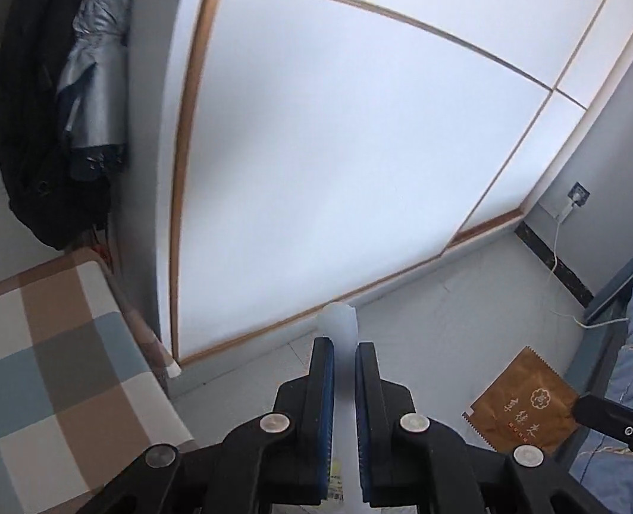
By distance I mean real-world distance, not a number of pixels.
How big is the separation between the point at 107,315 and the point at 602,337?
1196mm

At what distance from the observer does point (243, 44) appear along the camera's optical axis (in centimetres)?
24.5

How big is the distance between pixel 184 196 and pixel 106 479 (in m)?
0.252

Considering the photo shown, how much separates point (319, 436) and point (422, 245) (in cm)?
83.1

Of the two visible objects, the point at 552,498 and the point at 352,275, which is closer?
the point at 552,498

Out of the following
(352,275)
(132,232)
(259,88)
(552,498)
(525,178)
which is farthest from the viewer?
(525,178)

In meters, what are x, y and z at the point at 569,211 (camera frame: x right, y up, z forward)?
(1.090, 0.204, 1.312)

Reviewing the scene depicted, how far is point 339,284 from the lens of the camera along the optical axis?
728 mm

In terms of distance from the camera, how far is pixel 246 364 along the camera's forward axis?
0.751 metres

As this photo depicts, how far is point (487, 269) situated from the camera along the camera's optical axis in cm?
125.9

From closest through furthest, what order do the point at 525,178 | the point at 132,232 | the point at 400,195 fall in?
the point at 132,232
the point at 400,195
the point at 525,178

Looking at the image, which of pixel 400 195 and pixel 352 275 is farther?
pixel 352 275

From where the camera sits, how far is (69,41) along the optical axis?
0.276 m

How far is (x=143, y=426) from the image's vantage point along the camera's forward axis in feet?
0.755

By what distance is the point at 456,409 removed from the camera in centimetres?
81.0

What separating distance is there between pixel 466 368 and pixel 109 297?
0.900 meters

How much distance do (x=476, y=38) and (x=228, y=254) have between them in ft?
1.401

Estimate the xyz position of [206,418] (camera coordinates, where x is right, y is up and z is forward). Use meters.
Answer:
(-0.217, -0.311, 0.643)

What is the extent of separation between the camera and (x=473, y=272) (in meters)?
1.216

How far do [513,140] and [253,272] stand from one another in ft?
2.116

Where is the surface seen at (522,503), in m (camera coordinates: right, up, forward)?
(0.037, -0.046, 0.048)

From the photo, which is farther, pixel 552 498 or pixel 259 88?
pixel 259 88

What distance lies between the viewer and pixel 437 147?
0.548 meters
